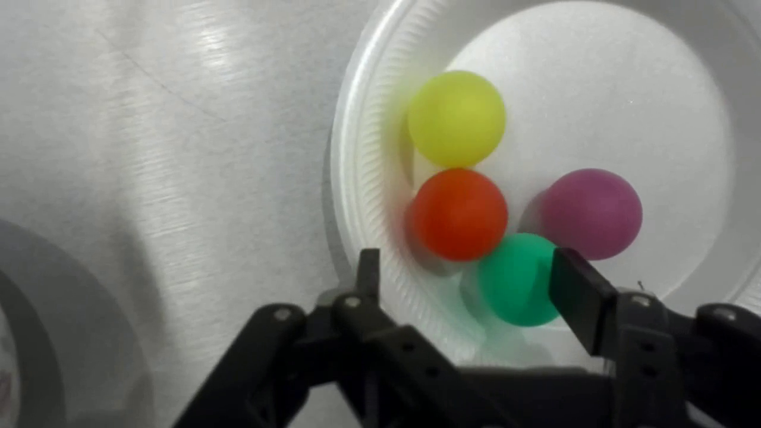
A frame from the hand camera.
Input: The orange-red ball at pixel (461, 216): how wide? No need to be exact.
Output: 38 millimetres.
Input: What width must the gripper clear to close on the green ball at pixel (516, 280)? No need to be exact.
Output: 27 millimetres.
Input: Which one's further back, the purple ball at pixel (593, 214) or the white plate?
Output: The white plate.
